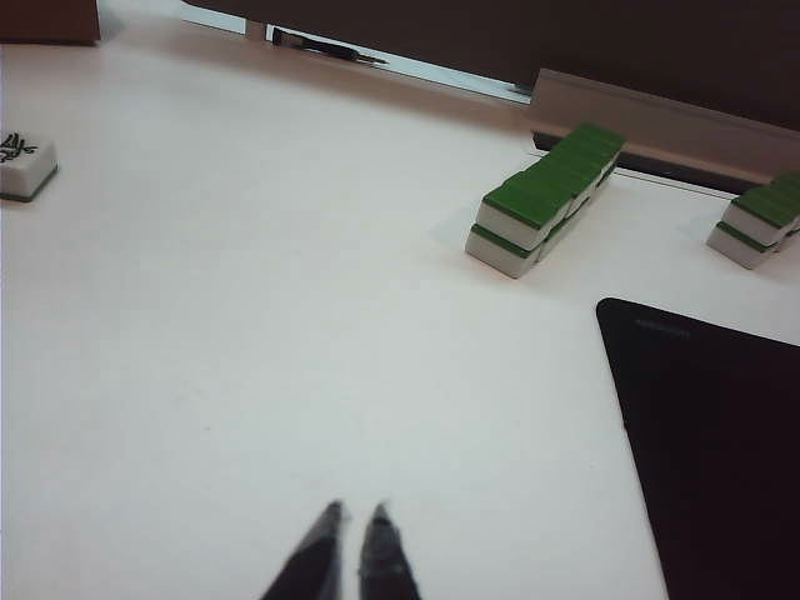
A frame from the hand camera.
> Distance from the end of the fingers to the single face-up tile located at (25, 164), please. [cm] Format: JSON
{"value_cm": 32.6}
